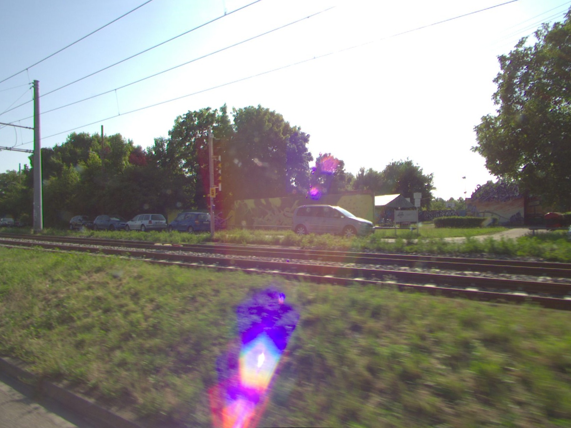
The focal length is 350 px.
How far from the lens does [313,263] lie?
8.13m

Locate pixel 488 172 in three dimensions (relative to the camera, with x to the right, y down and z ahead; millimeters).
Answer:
(14092, -2770, 23961)

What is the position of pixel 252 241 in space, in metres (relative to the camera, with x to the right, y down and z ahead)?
(-1.30, 1.05, 14.01)

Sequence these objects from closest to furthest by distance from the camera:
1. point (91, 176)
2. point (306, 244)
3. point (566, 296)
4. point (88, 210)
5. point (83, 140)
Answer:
point (566, 296)
point (306, 244)
point (91, 176)
point (88, 210)
point (83, 140)

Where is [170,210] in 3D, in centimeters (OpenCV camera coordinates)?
(-1168, -29, 3594)

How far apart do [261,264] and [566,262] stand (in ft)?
23.8

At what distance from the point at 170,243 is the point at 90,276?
9.60 metres

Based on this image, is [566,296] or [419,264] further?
[419,264]

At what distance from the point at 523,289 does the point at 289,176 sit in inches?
1607

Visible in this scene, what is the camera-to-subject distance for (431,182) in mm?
70246

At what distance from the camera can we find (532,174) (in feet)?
64.6

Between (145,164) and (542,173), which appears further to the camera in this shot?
(145,164)

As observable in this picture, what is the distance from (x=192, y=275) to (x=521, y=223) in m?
42.7

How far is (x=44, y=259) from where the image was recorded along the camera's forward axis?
7.16 metres

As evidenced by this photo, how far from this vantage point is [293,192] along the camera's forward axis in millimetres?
46249

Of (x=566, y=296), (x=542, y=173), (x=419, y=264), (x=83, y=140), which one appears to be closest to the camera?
(x=566, y=296)

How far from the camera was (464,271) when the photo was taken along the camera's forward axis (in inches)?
284

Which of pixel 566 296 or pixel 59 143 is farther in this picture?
pixel 59 143

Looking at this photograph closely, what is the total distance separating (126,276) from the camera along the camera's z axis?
5475 millimetres

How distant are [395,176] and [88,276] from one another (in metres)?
70.0

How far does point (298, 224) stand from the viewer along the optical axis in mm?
18340

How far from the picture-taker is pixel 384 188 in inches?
2714

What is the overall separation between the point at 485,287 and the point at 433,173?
238ft
